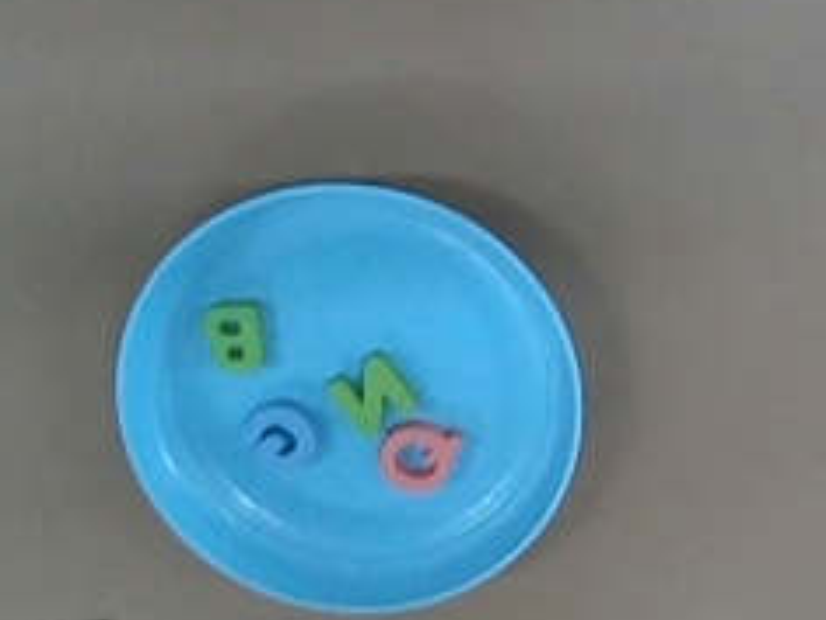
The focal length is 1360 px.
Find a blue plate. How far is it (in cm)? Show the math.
Location: (348, 373)
Opposite edges: (120, 397), (579, 397)
Apparent size = 579 - 120 = 459 px
Physical size ≈ 19.5 cm
Depth = focal length · physical size / apparent size = 1360 · 19.5 / 459 = 57.8 cm
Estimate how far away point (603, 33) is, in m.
0.558
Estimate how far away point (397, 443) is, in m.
0.595
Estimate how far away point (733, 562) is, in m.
0.616
